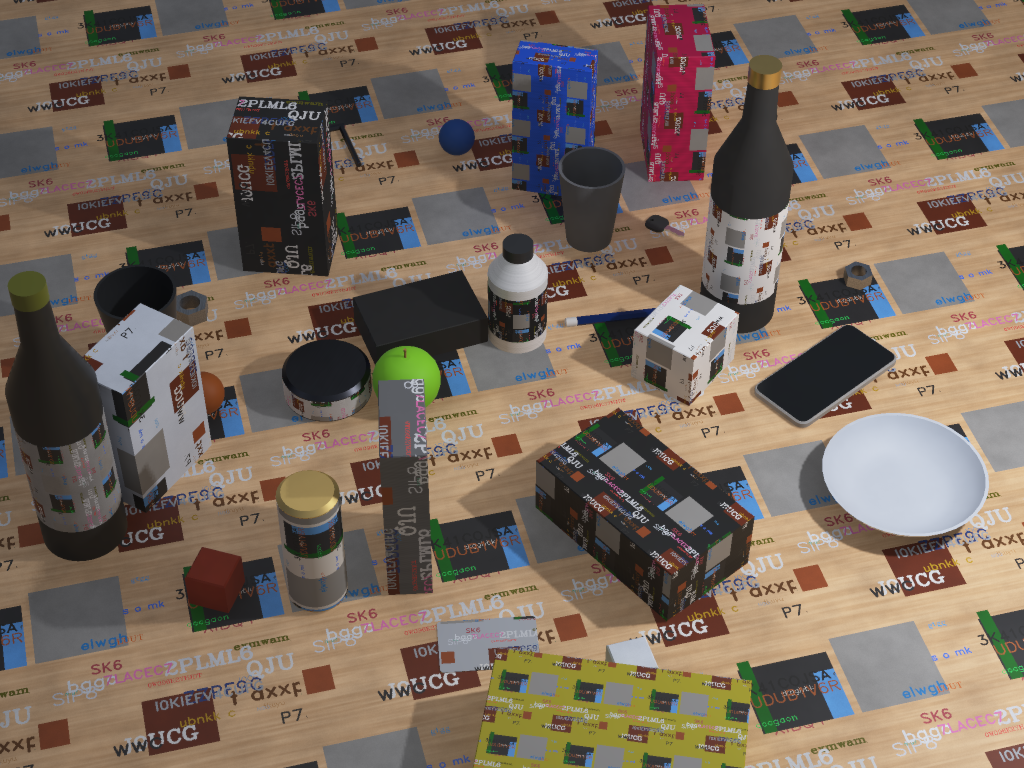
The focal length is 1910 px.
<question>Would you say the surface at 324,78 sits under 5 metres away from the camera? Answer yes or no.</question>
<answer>yes</answer>
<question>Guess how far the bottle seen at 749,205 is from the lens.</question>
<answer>roughly 1.80 metres</answer>
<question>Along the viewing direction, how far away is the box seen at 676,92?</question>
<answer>roughly 2.00 metres</answer>
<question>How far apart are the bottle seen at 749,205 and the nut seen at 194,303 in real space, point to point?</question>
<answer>roughly 0.57 metres</answer>
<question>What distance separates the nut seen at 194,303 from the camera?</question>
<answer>roughly 1.94 metres</answer>
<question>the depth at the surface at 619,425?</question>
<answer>roughly 1.74 metres</answer>
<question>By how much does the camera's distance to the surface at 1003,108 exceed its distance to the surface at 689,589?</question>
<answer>roughly 0.52 metres</answer>
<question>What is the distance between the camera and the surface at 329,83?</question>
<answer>roughly 2.21 metres</answer>
